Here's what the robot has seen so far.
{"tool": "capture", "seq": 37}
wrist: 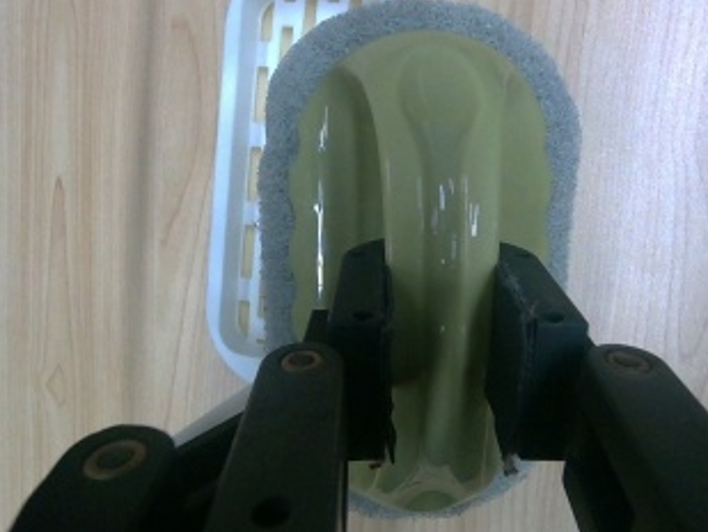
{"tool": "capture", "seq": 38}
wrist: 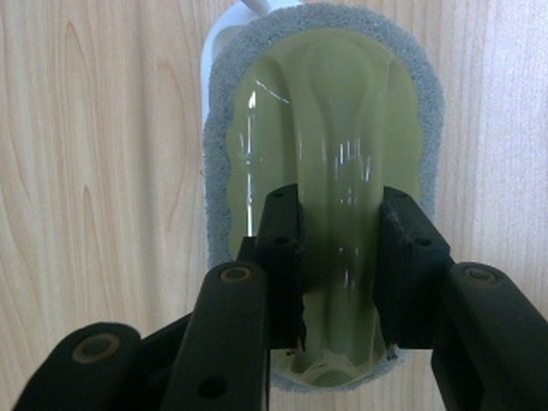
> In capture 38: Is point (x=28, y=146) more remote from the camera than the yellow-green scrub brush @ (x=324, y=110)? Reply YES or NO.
YES
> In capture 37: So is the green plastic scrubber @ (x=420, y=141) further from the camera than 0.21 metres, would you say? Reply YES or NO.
NO
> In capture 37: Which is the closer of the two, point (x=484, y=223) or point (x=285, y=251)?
The closer one is point (x=484, y=223).
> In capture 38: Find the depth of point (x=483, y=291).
I'd estimate 0.064 metres.
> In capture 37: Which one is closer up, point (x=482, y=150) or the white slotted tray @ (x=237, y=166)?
Looks like point (x=482, y=150).
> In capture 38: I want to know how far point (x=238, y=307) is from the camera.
The camera is 0.065 metres from point (x=238, y=307).
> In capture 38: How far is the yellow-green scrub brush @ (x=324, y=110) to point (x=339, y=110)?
They're about 0.004 metres apart.
